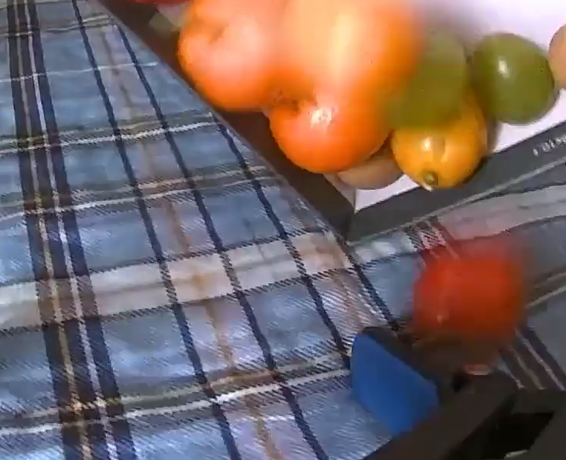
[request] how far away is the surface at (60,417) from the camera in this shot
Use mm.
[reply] I'd estimate 135 millimeters.
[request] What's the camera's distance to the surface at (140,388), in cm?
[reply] Maybe 14.6 centimeters.
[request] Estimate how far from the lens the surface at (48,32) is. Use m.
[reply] 0.268 meters.
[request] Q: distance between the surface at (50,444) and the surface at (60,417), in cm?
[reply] It comes to 1.0 centimeters.
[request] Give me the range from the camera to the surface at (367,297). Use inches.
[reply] Its depth is about 7.1 inches.
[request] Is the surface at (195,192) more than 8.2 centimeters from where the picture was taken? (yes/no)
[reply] yes
